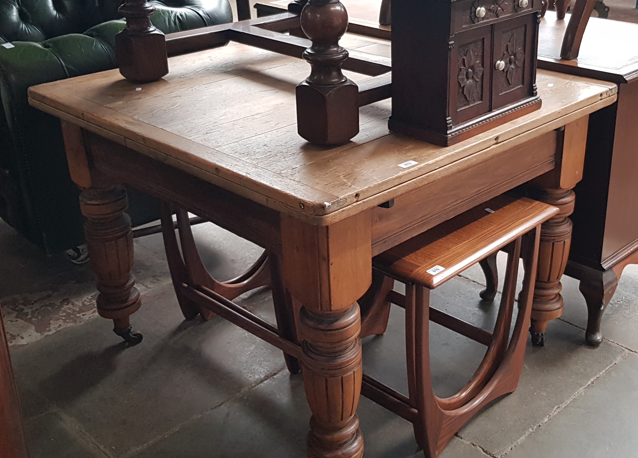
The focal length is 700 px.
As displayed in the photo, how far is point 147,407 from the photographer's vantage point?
6.41 ft

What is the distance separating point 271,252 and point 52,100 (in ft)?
2.31

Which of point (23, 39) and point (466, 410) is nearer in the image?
point (466, 410)

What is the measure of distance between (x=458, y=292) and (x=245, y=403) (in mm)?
889

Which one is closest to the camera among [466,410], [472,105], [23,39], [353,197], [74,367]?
[353,197]

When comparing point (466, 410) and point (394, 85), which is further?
point (466, 410)

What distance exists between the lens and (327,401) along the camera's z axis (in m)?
1.38

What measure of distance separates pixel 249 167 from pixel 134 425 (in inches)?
37.9

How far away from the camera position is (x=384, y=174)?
4.04 ft

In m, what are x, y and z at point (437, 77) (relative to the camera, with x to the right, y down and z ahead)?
(0.22, -0.29, 1.33)

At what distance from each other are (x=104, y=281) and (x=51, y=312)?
19.3 inches

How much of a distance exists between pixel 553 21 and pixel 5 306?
2.13 meters

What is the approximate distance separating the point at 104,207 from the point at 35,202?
55cm

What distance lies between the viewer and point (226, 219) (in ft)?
4.78

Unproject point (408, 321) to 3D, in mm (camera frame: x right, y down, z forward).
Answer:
(195, 202, 1524)

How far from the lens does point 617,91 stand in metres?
1.67

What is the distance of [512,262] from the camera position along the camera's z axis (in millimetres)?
1690

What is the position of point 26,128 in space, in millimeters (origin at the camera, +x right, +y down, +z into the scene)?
(-927, -317, 2219)

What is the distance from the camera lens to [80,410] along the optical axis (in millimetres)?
1956

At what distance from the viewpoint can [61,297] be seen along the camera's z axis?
2535mm

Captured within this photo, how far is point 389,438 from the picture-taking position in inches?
70.8

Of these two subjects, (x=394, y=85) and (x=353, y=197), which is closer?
(x=353, y=197)

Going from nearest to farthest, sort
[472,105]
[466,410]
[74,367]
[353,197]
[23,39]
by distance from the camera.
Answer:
1. [353,197]
2. [472,105]
3. [466,410]
4. [74,367]
5. [23,39]
